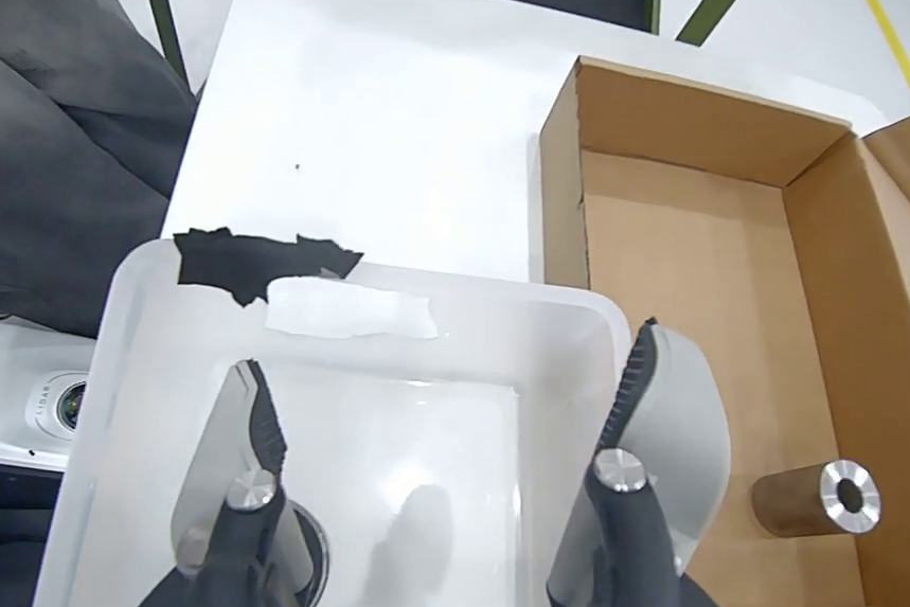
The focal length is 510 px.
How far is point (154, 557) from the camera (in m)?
0.232
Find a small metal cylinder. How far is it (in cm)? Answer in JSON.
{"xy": [825, 498], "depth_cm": 25.2}
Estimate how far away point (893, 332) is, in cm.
29.8
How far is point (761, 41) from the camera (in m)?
1.520
